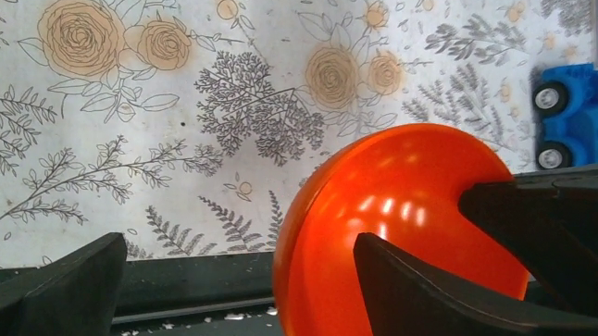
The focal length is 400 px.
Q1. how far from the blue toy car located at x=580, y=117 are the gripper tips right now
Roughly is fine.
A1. 12 in

